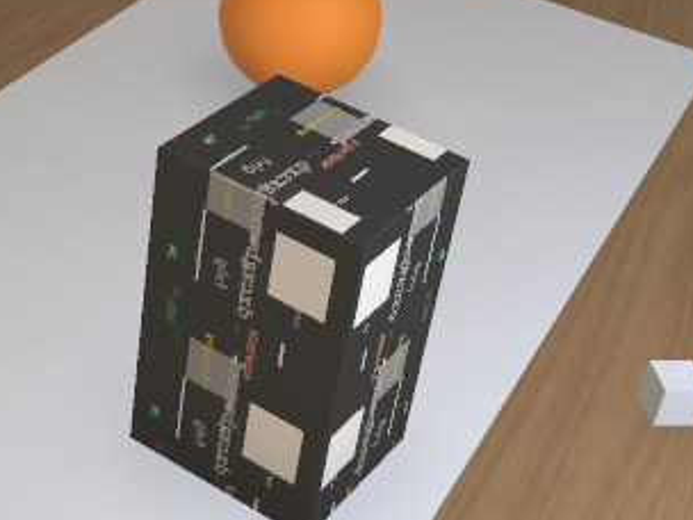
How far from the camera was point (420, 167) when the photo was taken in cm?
48.4

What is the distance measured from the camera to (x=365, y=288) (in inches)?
18.09

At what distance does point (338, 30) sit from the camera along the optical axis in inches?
28.33

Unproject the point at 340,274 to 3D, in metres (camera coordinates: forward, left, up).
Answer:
(0.453, 0.002, -0.004)

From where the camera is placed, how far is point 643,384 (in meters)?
0.61

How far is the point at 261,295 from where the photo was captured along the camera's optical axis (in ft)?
1.56

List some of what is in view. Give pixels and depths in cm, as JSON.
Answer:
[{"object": "box", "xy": [290, 297], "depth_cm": 46.9}, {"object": "block", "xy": [673, 393], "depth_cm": 58.8}]

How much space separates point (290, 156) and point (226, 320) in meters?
0.06

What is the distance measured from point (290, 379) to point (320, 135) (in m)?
0.08

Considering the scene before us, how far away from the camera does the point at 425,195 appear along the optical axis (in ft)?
1.55

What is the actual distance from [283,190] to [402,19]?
415mm

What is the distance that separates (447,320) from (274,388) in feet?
0.51

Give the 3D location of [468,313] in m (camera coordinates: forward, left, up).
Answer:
(0.638, -0.052, -0.023)

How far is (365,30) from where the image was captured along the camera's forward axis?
732 mm

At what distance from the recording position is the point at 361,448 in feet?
1.73
